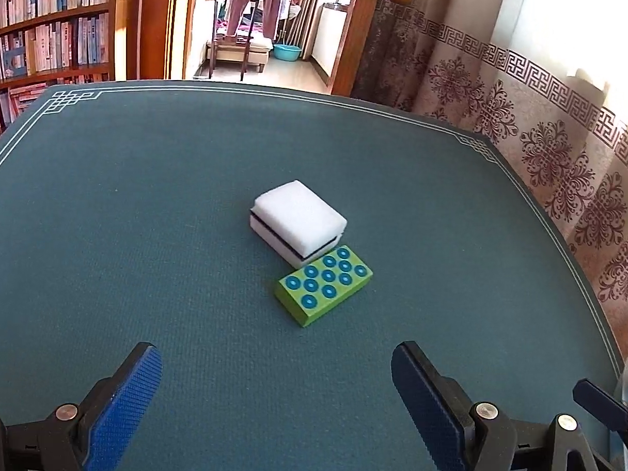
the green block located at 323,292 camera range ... 7.5 inches
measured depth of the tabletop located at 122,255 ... 7.8 inches
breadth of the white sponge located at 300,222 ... 2.3 inches
